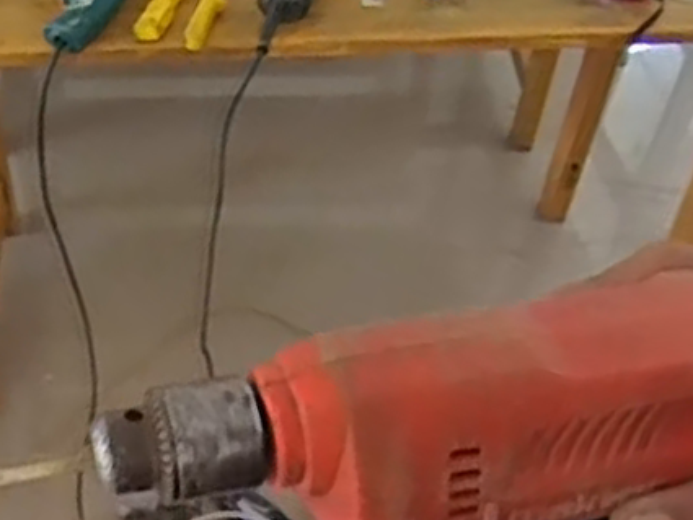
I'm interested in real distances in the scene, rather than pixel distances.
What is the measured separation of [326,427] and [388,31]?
35.75 inches

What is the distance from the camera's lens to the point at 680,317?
343mm

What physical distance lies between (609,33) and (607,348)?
3.158 ft

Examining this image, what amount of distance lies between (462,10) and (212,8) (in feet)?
0.901

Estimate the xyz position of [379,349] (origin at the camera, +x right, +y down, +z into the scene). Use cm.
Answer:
(0.8, 2.5, 30.7)

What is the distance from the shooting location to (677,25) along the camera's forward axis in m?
1.219

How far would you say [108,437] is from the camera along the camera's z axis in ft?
0.940

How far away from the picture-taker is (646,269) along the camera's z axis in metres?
0.364

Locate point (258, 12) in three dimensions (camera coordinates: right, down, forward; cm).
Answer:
(-9.6, -26.8, 114.6)

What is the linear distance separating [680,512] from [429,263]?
1642 mm

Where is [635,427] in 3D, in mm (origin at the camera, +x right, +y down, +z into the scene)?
(81, 48, 330)

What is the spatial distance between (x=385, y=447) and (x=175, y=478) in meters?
0.058

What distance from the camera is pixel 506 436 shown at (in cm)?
31.0

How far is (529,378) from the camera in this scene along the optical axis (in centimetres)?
31.2

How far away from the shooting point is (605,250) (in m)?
2.050

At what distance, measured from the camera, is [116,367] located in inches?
76.53

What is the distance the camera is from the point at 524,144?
2166mm
